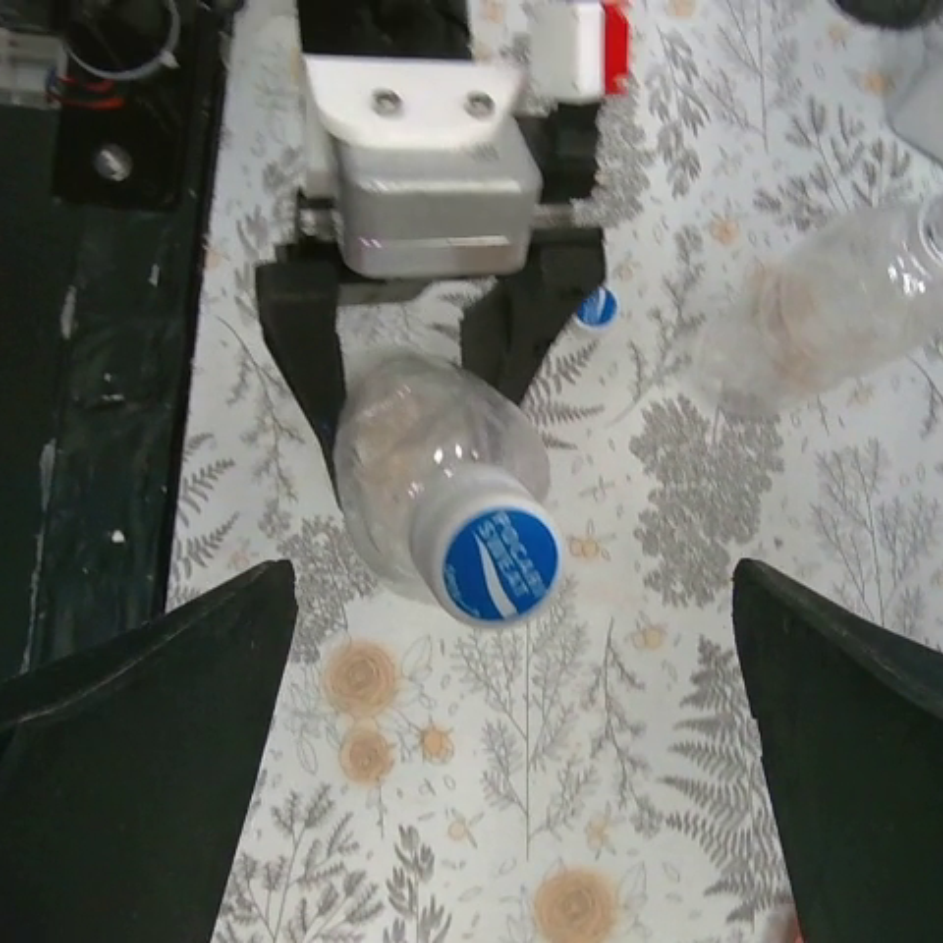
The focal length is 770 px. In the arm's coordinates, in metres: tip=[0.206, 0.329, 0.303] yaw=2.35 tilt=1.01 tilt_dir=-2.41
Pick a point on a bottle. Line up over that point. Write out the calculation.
Bottle: pixel (468, 509)
Spot straight below the gripper: (509, 579)
Error right in the picture ≈ -0.008 m
Error up in the picture ≈ 0.013 m
Picture right, in the arm's axes = (cos(yaw), sin(yaw)) = (cos(2.35), sin(2.35)) = (-0.703, 0.711)
Picture up, in the arm's axes = (-sin(yaw), cos(yaw)) = (-0.711, -0.703)
Move = error right · picture right + error up · picture up = -0.008 · (-0.703, 0.711) + 0.013 · (-0.711, -0.703) = (-0.004, -0.015) m
New position = tip + move = (0.206, 0.329) + (-0.004, -0.015) = (0.202, 0.314) m
Distance to move = √((-0.004)² + (-0.015)²) = 0.016 m
Already lined up (within 0.02 m)? 0.016 < 0.02, so yes
